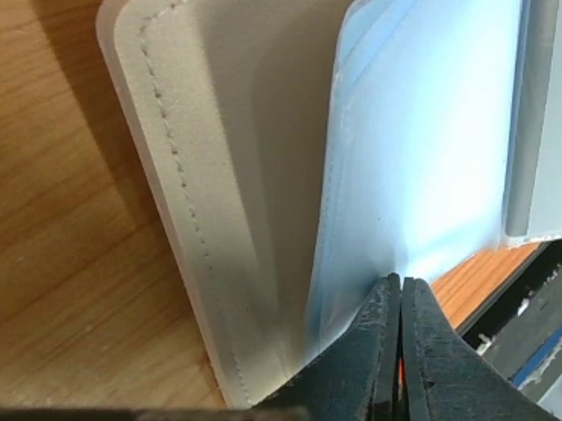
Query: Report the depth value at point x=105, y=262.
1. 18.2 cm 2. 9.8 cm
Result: 2
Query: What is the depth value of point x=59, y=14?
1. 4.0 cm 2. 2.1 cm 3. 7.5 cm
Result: 3
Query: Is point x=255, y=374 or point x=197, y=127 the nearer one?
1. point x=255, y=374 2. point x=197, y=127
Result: 2
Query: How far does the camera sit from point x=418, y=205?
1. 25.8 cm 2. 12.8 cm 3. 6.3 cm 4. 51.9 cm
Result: 2
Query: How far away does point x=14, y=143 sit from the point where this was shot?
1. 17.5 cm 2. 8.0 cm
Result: 2
